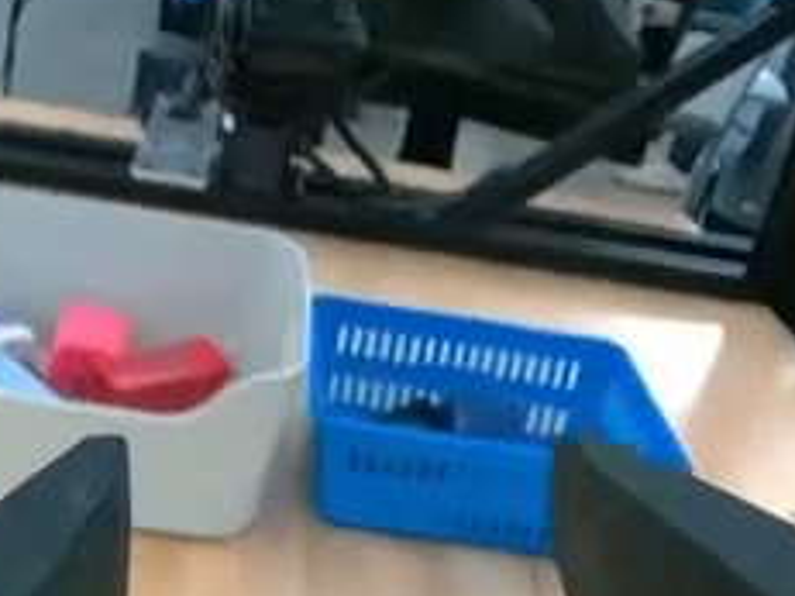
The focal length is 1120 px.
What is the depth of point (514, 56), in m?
0.371
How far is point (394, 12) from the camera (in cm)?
41.6
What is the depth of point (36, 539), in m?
0.081
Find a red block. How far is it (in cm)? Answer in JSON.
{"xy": [166, 380], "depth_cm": 46.0}
